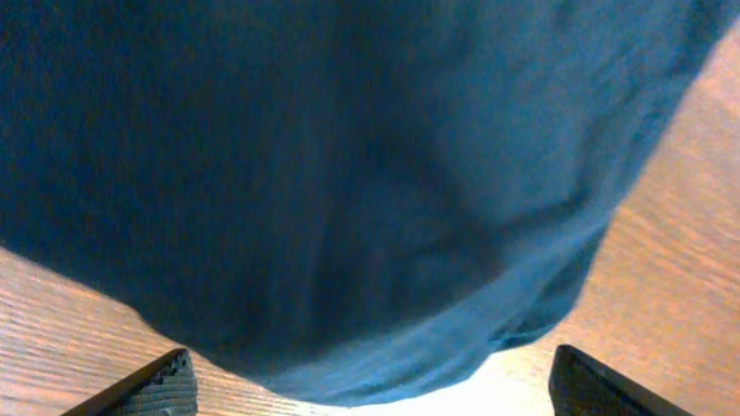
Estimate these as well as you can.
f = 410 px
Along the tool axis, the navy garment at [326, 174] sits beyond the tool tip by 9 cm.
To be in line with the navy garment, the fingertips should slide 2 cm left.
Seen from the hand camera, aiming at the navy garment calls for a shift up.
